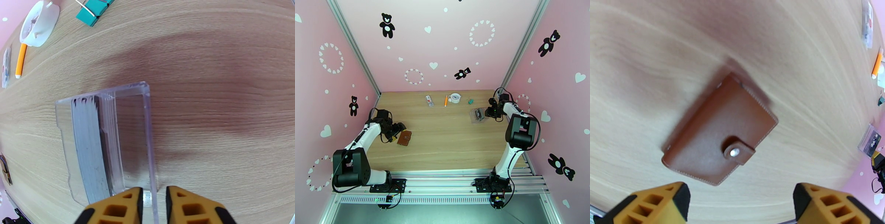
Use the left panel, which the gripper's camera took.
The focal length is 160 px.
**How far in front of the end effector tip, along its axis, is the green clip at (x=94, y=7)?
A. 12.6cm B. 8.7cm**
A

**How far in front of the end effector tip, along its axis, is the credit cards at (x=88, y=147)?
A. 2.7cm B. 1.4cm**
B

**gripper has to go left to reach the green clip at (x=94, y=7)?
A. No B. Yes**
B

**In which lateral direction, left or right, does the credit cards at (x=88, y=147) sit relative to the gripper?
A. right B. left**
B

